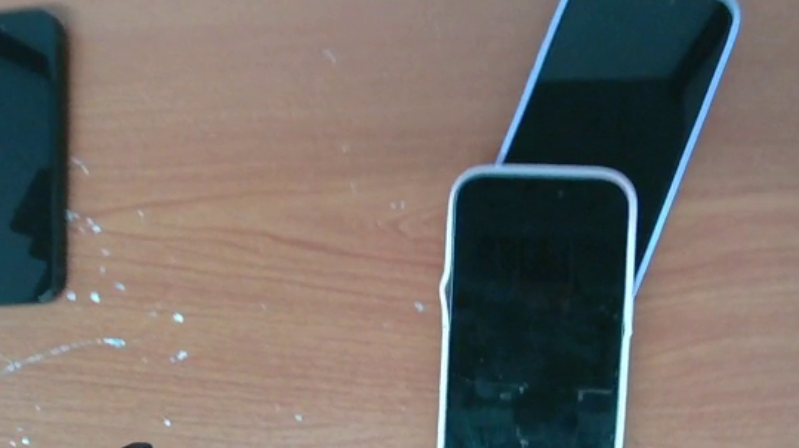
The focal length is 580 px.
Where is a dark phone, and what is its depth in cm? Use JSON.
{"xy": [19, 46], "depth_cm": 28.6}
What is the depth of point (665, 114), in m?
0.248
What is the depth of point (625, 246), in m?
0.229
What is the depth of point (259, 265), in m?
0.273
